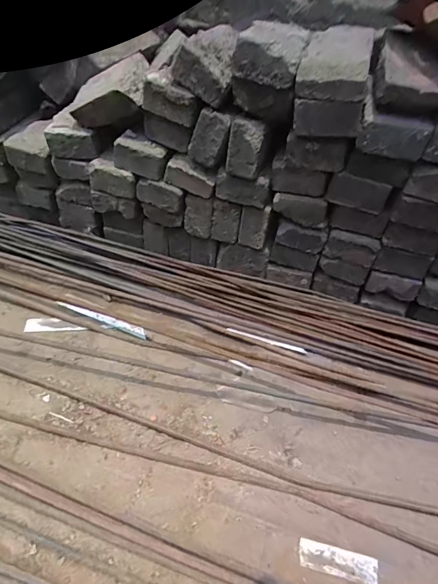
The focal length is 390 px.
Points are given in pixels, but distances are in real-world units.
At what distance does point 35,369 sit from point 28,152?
47.3cm

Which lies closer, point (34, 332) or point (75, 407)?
point (75, 407)

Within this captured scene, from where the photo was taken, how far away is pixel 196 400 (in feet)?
2.337

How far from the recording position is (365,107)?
64.3cm

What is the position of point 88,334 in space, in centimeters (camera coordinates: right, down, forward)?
(-26.6, 8.7, 79.3)

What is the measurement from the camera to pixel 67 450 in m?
0.632

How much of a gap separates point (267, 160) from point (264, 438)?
0.503 metres

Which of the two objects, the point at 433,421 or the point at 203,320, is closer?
the point at 433,421

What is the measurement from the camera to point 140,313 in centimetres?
84.5

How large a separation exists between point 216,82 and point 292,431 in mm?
613

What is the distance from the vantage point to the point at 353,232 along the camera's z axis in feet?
2.536

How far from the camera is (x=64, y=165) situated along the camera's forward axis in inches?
33.36

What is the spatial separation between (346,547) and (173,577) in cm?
25.1

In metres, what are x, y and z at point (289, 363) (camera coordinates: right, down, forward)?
(0.138, 0.140, 0.767)

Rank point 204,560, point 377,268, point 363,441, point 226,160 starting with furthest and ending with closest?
point 377,268, point 226,160, point 363,441, point 204,560

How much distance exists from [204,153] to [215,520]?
0.630 m

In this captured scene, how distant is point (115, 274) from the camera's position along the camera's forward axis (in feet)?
2.952

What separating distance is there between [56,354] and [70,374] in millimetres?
54

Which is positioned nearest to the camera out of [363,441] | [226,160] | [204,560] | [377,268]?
[204,560]

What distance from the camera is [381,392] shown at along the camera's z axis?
0.735 m

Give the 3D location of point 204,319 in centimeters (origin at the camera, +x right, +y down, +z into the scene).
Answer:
(-3.2, 6.0, 83.3)

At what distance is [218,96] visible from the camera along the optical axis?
0.673m

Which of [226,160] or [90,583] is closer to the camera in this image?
[90,583]
